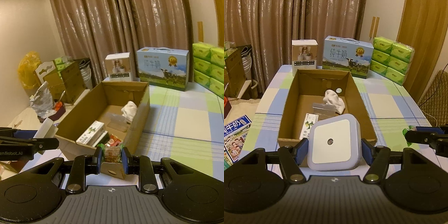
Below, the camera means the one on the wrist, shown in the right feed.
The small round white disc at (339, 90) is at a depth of 56.0 centimetres.
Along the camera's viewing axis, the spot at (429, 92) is 89.1 centimetres out.
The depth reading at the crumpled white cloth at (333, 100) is 48.2 centimetres.
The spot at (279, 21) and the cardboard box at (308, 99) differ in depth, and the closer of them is the cardboard box at (308, 99).
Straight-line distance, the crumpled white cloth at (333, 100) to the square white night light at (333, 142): 35.9 centimetres.
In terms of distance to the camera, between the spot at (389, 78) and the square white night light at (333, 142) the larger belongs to the spot at (389, 78).
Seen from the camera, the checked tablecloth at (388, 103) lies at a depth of 59.7 centimetres.
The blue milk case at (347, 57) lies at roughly 66.9 centimetres from the camera.
